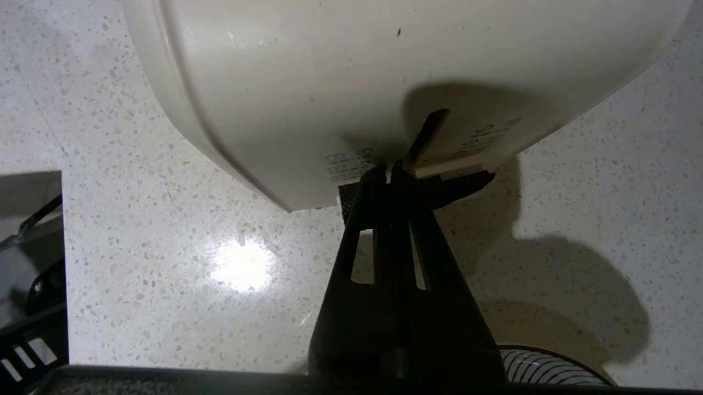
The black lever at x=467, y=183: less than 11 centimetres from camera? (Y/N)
N
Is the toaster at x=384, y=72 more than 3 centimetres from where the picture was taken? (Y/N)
Y
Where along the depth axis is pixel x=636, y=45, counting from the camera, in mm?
73
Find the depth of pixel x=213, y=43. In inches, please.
2.5
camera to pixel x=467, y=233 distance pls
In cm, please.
22.6
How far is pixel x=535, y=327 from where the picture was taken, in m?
0.223
